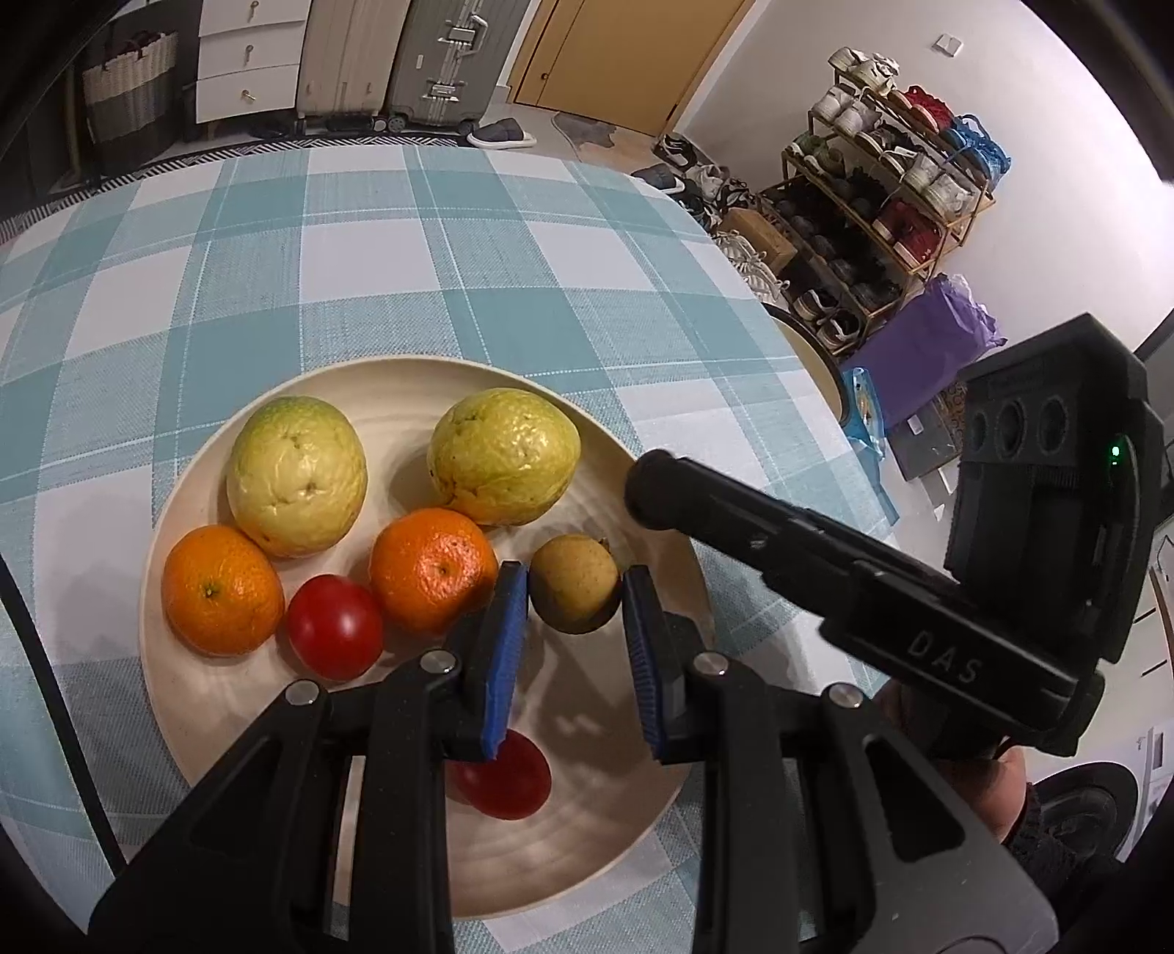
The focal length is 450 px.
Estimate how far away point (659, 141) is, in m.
1.912
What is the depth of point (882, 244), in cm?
106.0
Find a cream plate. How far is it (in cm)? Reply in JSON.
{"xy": [397, 382], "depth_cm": 16.1}
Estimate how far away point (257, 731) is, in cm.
5.3
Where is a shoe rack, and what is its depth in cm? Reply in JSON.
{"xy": [881, 177], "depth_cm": 104.9}
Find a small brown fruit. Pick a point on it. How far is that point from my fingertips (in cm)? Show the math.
Where the fingertips would meet: at (575, 577), depth ≈ 13.1 cm
Small brown fruit: at (573, 590), depth ≈ 11.5 cm
Ahead = object depth - fingertip depth = 11.5 - 13.1 = -1.6 cm
Right of the fingertips ≈ -0.1 cm
Down from the fingertips ≈ -0.1 cm
Distance = √(ahead² + right² + down²) = √((-1.6)² + (-0.1)² + (-0.1)²) = 1.6 cm
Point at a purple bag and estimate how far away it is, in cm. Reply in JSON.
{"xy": [925, 345], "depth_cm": 101.3}
